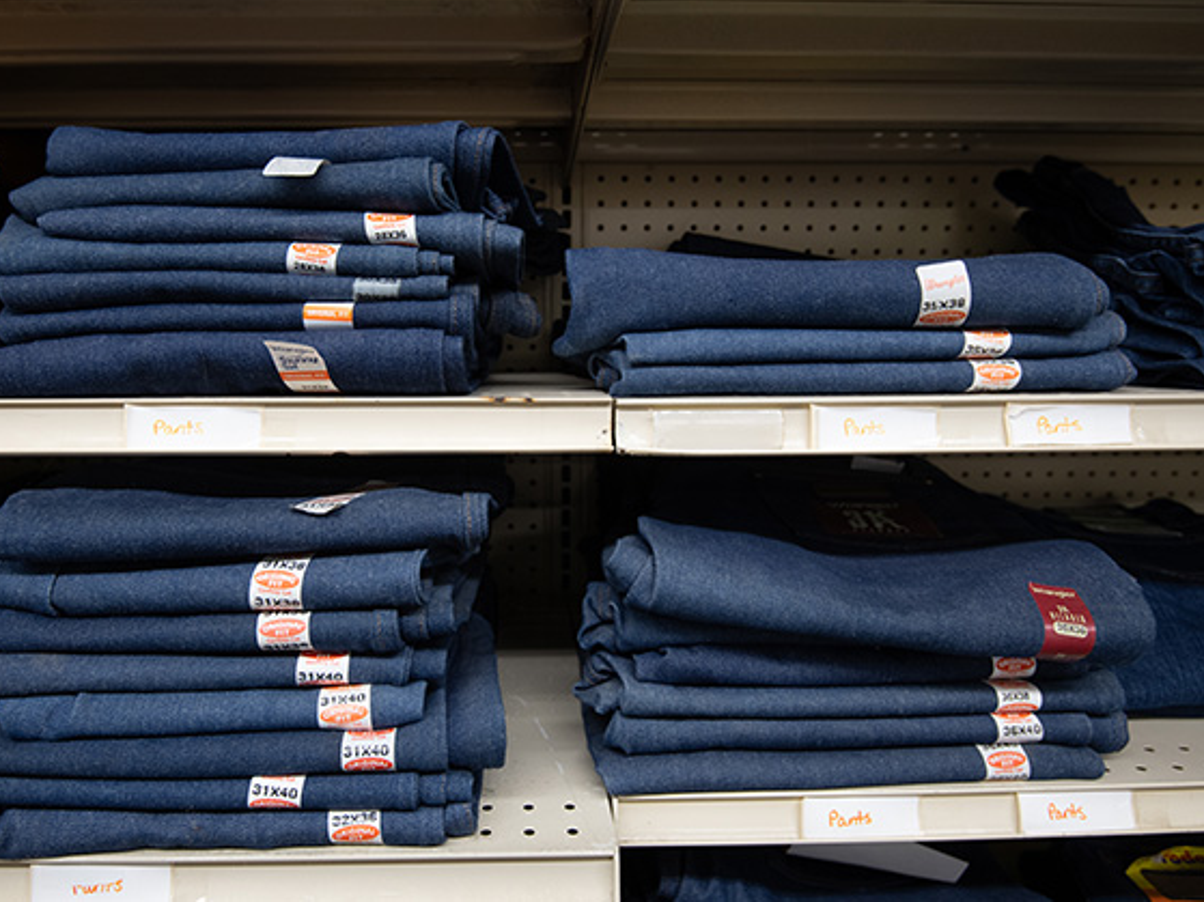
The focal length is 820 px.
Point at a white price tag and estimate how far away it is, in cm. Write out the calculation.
Position in the image: (192, 429)
Edges: (128, 427), (259, 429)
Size in the image = sqrt((259 - 128)**2 + (429 - 427)**2) = 131 px
Real size ~ 8.7 cm
Depth = focal length * real size / size in the image = 820 * 8.7 / 131 = 54.5 cm
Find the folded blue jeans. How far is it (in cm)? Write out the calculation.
Position in the image: (808, 296)
Edges: (571, 296), (1106, 291)
Size in the image = sqrt((1106 - 571)**2 + (296 - 291)**2) = 535 px
Real size ~ 36.6 cm
Depth = focal length * real size / size in the image = 820 * 36.6 / 535 = 56.1 cm
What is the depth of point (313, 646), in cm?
55.9
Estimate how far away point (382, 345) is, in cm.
53.9
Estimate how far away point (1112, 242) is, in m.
0.690
